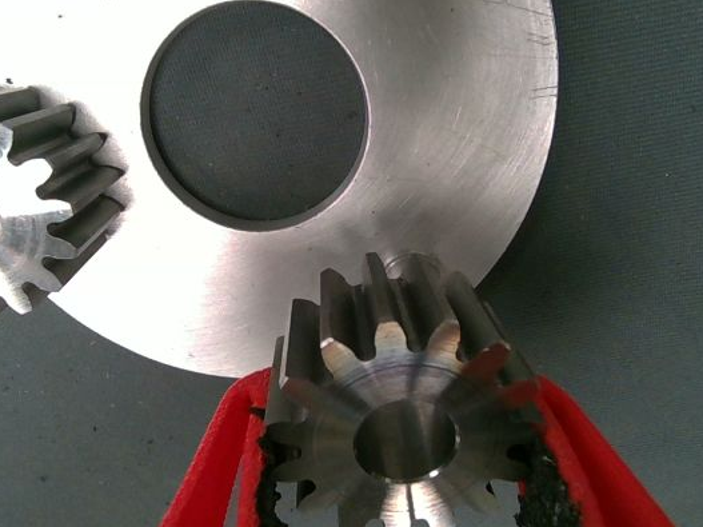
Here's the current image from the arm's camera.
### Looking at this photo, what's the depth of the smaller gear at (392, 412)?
around 7.9 centimetres

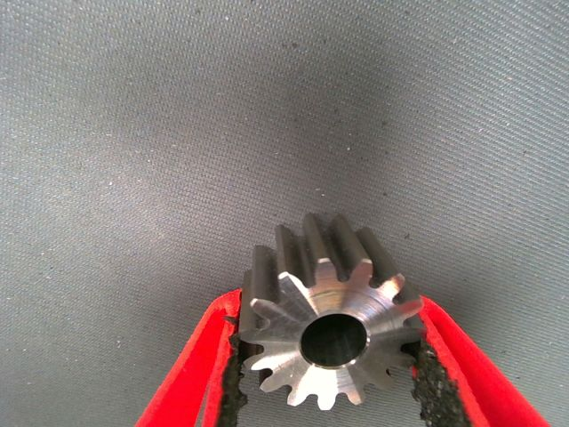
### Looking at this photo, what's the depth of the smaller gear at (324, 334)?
around 8.2 centimetres

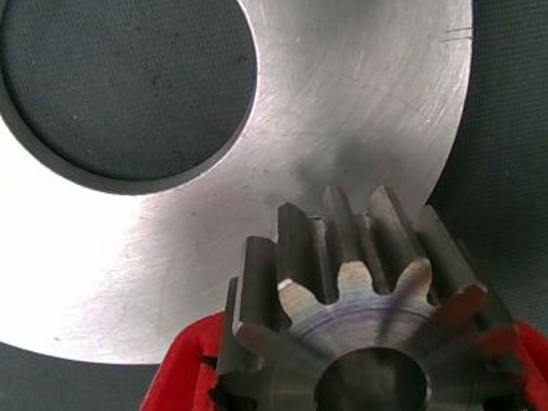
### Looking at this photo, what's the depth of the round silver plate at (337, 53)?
around 11.1 centimetres

